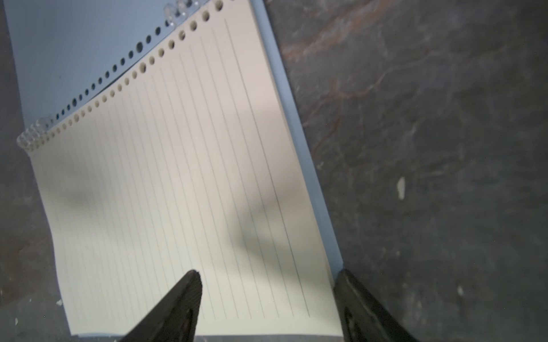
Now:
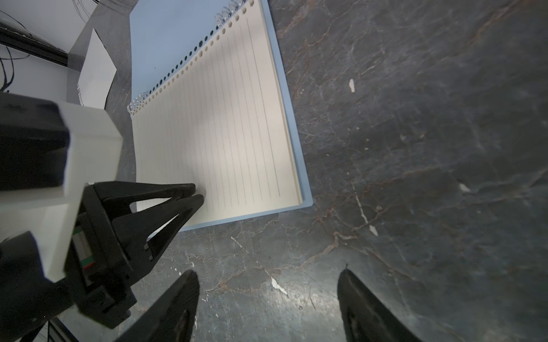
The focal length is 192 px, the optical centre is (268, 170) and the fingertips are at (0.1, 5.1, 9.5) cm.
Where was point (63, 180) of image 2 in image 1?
out of view
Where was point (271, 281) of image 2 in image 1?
out of view
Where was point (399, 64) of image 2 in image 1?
[482, 186]
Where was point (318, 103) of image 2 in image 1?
[344, 194]
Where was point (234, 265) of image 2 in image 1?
out of view
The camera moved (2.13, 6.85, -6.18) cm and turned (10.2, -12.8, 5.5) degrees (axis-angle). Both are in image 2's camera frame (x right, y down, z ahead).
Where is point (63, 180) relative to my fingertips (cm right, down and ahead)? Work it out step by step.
In image 1: out of view, so can't triangulate
Depth ≈ 9.0 cm
Right of the camera = (x − centre x) × depth / focal length = (63 − 268) × 9.0 / 192 = -9.6 cm
Down from the camera = (y − centre y) × depth / focal length = (180 − 170) × 9.0 / 192 = 0.5 cm
From the fingertips = (right, down, depth) − fingertips = (-9.6, 0.5, 9.0) − (0.1, 5.1, 9.5) = (-9.7, -4.6, -0.5) cm
Would the fingertips close on that exact spot? no
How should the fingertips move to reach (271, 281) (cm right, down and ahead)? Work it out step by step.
In image 1: out of view, so can't triangulate
Depth ≈ 15.7 cm
Right of the camera ≈ 0.3 cm
Down from the camera ≈ 8.5 cm
From the fingertips = (right, down, depth) − fingertips = (0.3, 8.5, 15.7) − (0.1, 5.1, 9.5) = (0.2, 3.4, 6.2) cm
Would the fingertips close on that exact spot? no
